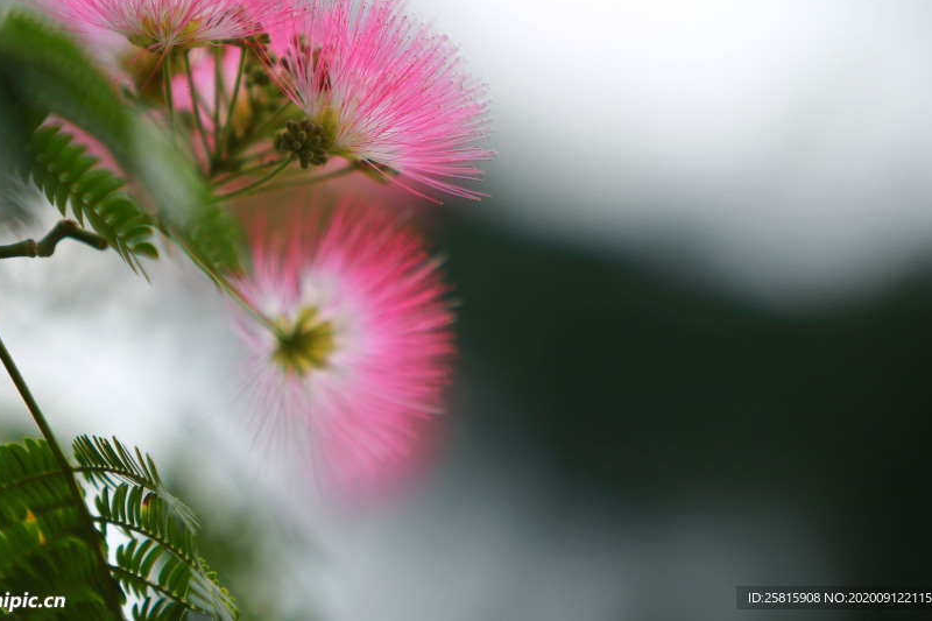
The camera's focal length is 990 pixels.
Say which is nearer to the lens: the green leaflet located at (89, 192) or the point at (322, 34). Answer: The green leaflet located at (89, 192).
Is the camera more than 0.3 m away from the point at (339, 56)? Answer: No.
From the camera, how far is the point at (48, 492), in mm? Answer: 142 mm.
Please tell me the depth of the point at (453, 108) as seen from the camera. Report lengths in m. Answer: 0.178 m.
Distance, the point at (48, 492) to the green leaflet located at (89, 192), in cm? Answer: 4.3 cm.
